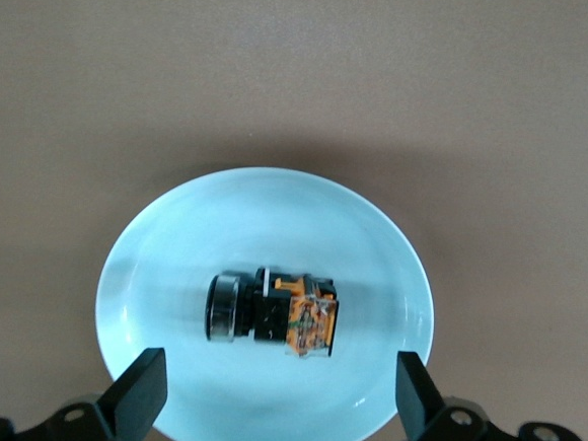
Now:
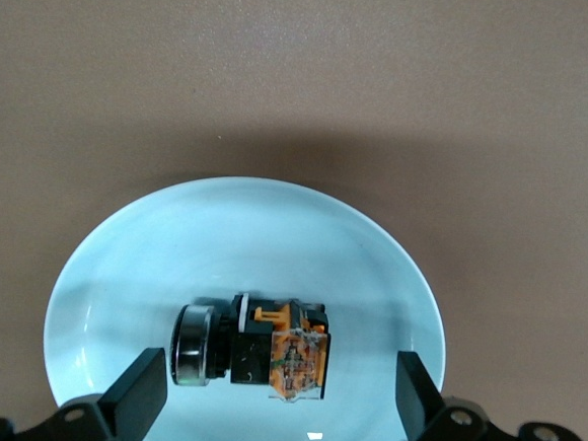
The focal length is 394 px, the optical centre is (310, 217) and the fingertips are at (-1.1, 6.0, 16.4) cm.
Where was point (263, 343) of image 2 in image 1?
[283, 306]
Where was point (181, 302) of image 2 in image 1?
[212, 274]
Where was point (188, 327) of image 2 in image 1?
[220, 293]
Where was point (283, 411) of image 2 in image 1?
[296, 366]
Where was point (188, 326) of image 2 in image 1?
[219, 292]
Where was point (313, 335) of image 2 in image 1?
[324, 301]
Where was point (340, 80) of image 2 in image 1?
[352, 90]
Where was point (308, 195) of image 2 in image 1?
[323, 184]
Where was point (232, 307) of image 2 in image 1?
[256, 278]
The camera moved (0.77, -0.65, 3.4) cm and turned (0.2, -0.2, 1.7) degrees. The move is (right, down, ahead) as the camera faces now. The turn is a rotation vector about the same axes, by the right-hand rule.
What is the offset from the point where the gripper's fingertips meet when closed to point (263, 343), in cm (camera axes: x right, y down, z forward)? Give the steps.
Same point in image 1: (283, 306)
Lens distortion: small
Without the rotation = (283, 306) rotated by (-0.2, 0.2, -1.7) degrees = (287, 308)
Parallax in y = 308 − 343 = -35 px
Pixels from centre = 308 − 217 = 91 px
Depth = (focal length × move down − pixels from centre × move ahead) / parallax = (394 × (-0.65) − 91 × 3.4) / (-35) = (-256.1 − 309.4) / (-35) = -565.5 / (-35) = 16.2 cm
Right of the camera = (x − centre x) × depth / focal length = (263 − 310) × 16.2 / 394 = -1.9 cm
Down from the camera = (y − centre y) × depth / focal length = (343 − 217) × 16.2 / 394 = 5.2 cm
From the fingertips = (right, down, depth) − fingertips = (-1.9, 5.2, 16.2) − (-1.1, 6.0, 16.4) = (-0.8, -0.8, -0.2) cm
If I closed now, would that point be between the fingertips? yes
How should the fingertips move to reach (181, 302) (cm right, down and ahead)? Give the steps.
Same point in image 1: (212, 274)
Lens distortion: small
Without the rotation = (212, 274) rotated by (-0.2, 0.2, -1.7) degrees = (215, 278)
Parallax in x = 215 − 181 = 34 px
Pixels from centre = 215 − 310 = -95 px
Depth = (focal length × move right − pixels from centre × move ahead) / parallax = (394 × 0.77 − (-95) × 3.4) / 34 = (303.38 − (-323)) / 34 = 626.38 / 34 = 18.4 cm
Right of the camera = (x − centre x) × depth / focal length = (181 − 310) × 18.4 / 394 = -6.0 cm
Down from the camera = (y − centre y) × depth / focal length = (302 − 217) × 18.4 / 394 = 4.0 cm
From the fingertips = (right, down, depth) − fingertips = (-6.0, 4.0, 18.4) − (-1.1, 6.0, 16.4) = (-4.9, -2.0, 2.0) cm
If I closed now, would that point be between the fingertips? no
